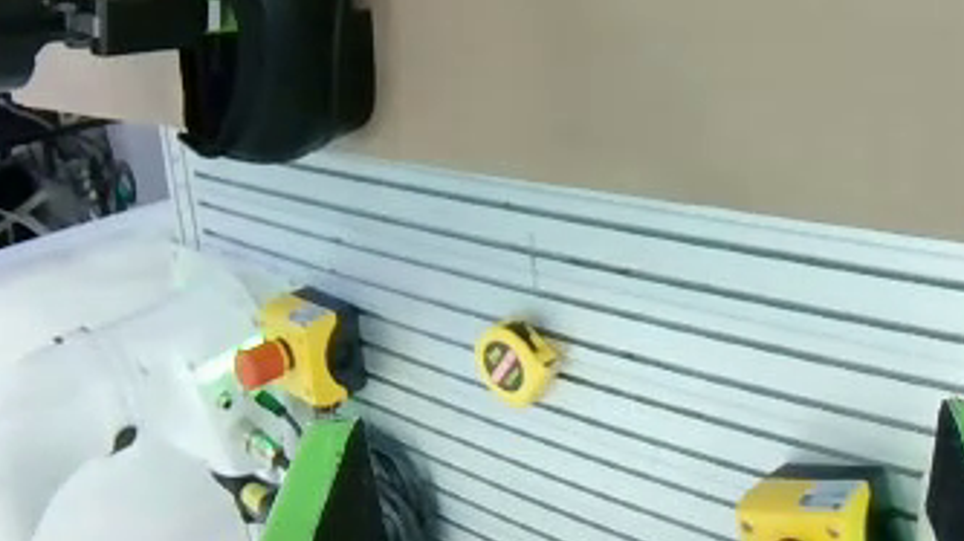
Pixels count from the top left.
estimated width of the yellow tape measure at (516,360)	58 millimetres
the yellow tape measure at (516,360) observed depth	726 millimetres
